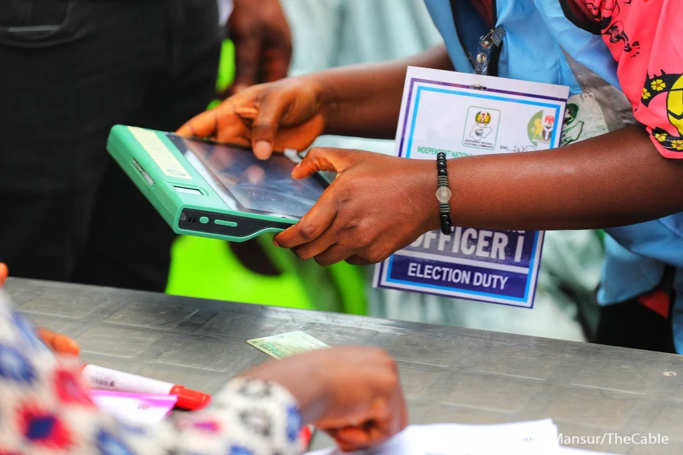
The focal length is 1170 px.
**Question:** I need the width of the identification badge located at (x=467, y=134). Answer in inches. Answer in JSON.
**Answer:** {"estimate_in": 5.5}

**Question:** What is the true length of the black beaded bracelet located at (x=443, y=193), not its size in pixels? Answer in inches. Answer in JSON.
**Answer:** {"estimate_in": 2.6}

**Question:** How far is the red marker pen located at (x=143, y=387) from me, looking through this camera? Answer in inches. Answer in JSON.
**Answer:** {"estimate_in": 31.9}

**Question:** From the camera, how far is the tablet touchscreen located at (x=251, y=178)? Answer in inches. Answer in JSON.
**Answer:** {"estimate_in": 38.7}

